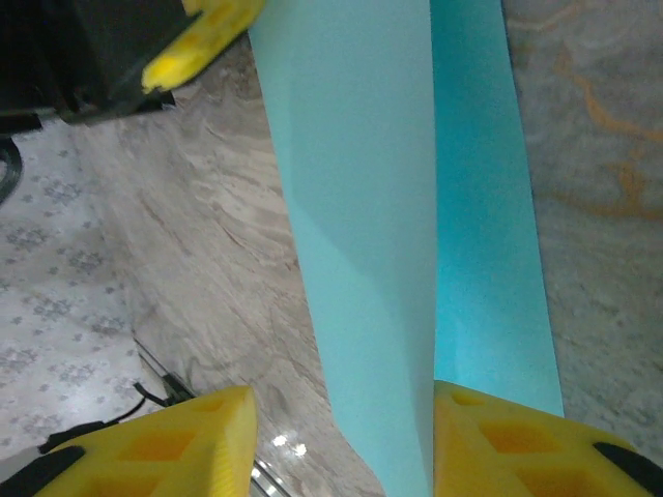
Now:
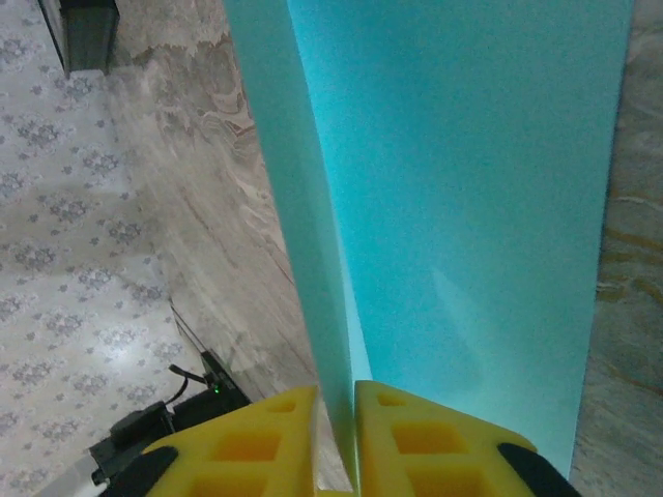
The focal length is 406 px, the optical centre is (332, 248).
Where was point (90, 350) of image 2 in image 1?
[44, 387]
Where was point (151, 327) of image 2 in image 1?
[112, 361]
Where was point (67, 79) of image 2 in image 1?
hidden
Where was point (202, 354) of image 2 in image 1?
[164, 378]
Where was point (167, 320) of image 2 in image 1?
[129, 353]
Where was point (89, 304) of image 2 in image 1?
[45, 338]
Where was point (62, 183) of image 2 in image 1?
[21, 212]
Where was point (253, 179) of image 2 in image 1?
[199, 148]
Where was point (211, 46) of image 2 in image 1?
hidden
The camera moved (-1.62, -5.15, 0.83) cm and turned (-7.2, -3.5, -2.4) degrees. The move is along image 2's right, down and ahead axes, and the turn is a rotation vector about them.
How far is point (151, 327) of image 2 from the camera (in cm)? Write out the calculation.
In image 1: (112, 361)
Lens distortion: small
With the camera's turn undone = (112, 361) rotated by (7.2, 3.5, 2.4) degrees = (145, 297)
Parallax in y = 297 − 327 = -30 px
Pixels from centre = 297 − 248 = 49 px
Depth = (focal length × move down − pixels from centre × move ahead) / parallax = (406 × (-5.15) − 49 × 0.83) / (-30) = (-2090.9 − 40.67) / (-30) = -2131.57 / (-30) = 71.1 cm
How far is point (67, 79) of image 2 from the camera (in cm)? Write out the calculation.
In image 1: hidden, so can't triangulate
Estimated depth ≈ 58.6 cm
